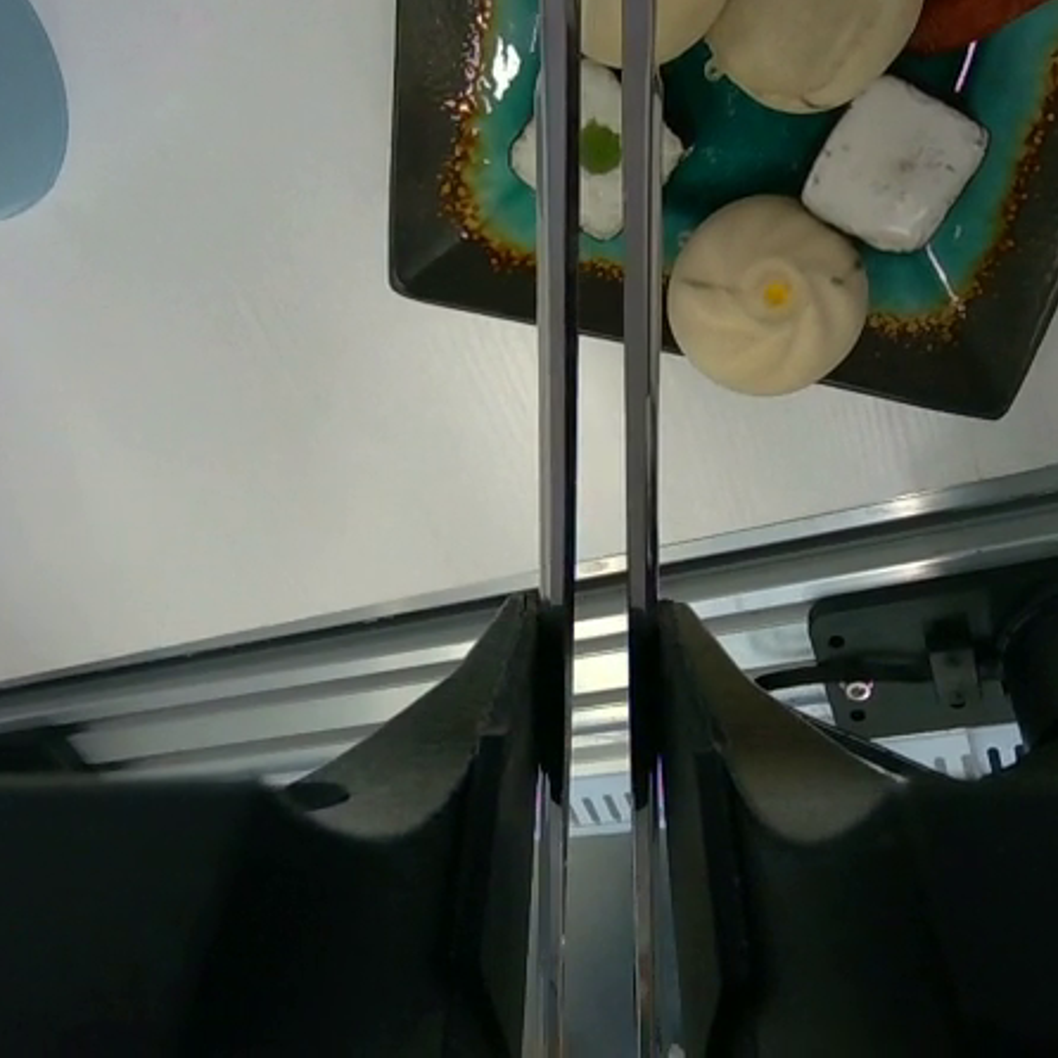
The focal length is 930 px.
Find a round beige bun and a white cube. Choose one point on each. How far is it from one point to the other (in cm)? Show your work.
Round beige bun: at (769, 300), depth ~ 26.2 cm
White cube: at (900, 155), depth ~ 25.2 cm
Difference across the image ~ 5.1 cm
Depth difference = 26.2 - 25.2 = 1.0 cm
Distance = sqrt(difference across the image**2 + depth difference**2) = sqrt(5.1**2 + 1.0**2) = 5.2 cm
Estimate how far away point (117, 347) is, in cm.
37.1
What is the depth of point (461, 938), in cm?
7.6
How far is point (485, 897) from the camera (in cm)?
8.9
